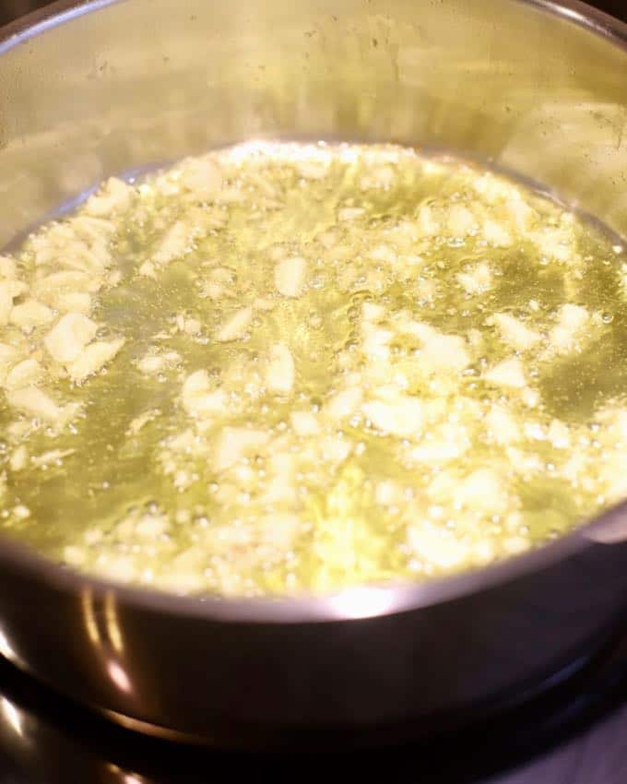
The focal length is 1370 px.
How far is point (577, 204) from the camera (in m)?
0.310
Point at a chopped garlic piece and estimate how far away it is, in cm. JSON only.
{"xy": [36, 404], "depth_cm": 26.5}
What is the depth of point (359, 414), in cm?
26.0
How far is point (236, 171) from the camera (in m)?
0.321
